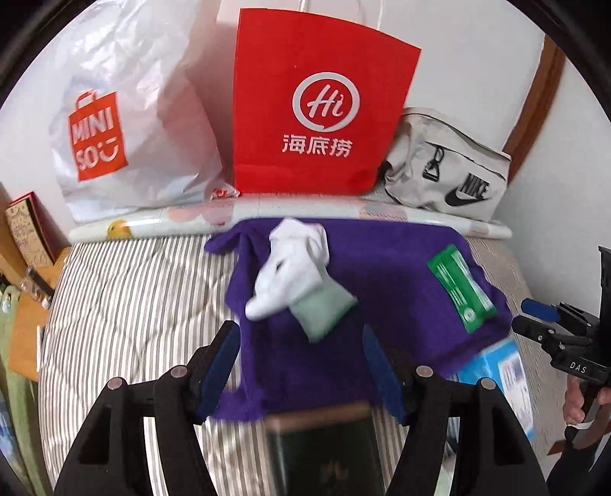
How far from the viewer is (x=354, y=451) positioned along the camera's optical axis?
123 millimetres

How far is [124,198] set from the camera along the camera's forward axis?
0.718ft

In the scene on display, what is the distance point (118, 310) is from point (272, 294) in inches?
7.51

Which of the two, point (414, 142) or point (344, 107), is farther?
point (414, 142)

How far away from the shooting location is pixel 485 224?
0.386 metres

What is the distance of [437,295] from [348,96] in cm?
29.1

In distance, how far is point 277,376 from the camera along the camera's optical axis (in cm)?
18.6

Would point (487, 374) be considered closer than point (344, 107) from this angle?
Yes

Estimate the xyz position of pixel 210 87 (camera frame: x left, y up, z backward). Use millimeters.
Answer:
(118, 230, -223)

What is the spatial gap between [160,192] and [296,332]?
22.8 cm

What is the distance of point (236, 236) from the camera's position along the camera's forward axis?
0.249 meters

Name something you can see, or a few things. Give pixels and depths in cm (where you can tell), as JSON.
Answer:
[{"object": "green packet", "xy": [459, 290], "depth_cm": 28.4}, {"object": "blue box", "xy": [500, 377]}, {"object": "white Miniso bag", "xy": [126, 126], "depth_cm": 15.4}, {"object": "white sock", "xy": [290, 267], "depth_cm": 19.9}, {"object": "wooden shelf", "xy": [25, 343]}, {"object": "dark box", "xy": [325, 446], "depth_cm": 12.3}]

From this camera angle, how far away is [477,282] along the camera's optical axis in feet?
0.913

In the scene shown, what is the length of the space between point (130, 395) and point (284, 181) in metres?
0.325

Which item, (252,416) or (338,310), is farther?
(338,310)

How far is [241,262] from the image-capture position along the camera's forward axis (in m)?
0.230

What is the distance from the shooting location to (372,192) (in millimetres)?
411

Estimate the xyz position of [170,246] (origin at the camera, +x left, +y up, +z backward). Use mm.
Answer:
(169, 24, -269)
